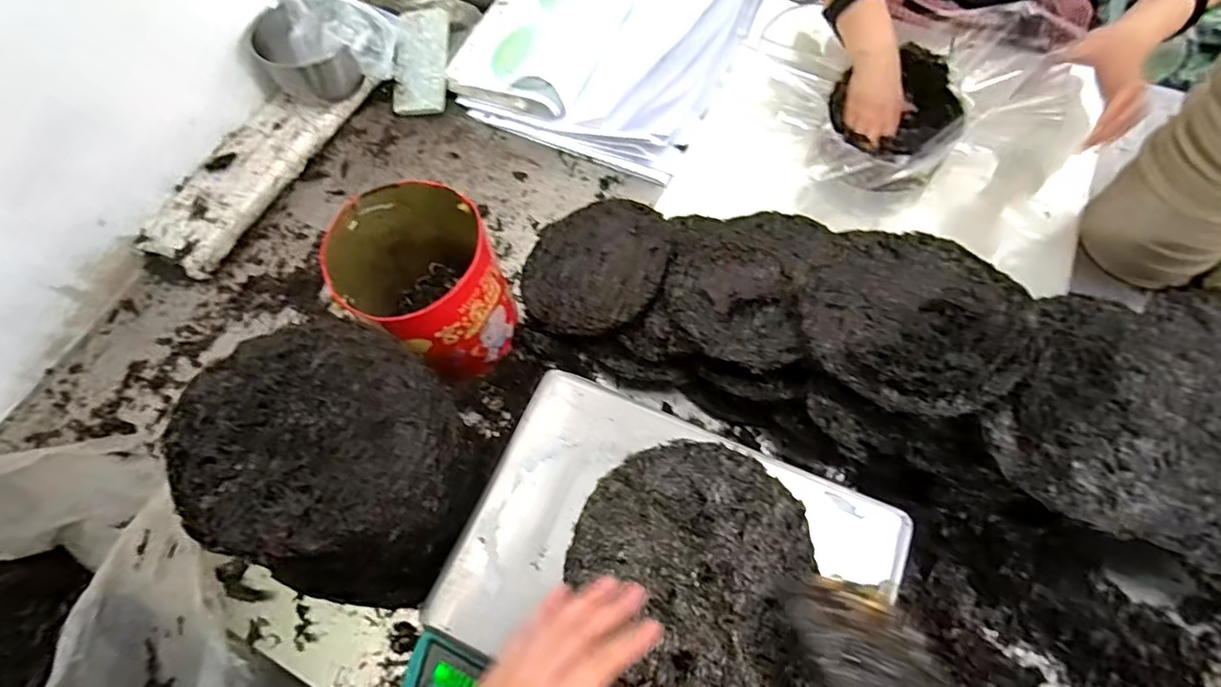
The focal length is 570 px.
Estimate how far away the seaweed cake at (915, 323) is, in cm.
54.6
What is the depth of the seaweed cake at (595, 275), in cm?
71.1
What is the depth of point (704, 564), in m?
0.418
